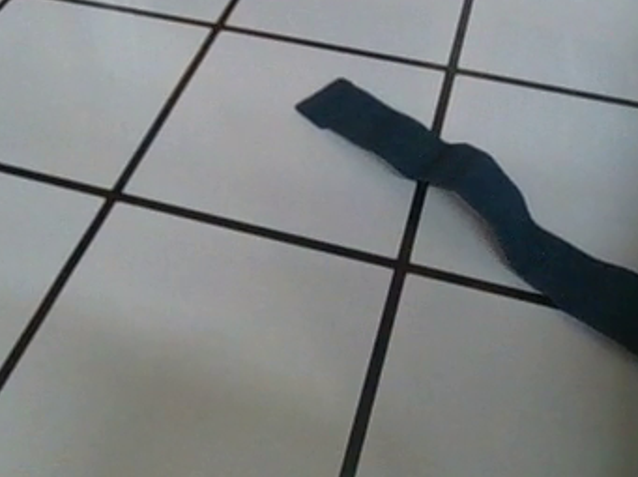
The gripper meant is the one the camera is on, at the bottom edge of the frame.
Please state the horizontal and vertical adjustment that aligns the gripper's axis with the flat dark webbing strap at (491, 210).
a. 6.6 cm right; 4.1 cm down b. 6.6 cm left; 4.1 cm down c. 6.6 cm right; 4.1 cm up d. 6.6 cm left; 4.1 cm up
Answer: a. 6.6 cm right; 4.1 cm down
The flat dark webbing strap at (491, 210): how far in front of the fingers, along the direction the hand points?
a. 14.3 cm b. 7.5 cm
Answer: a. 14.3 cm
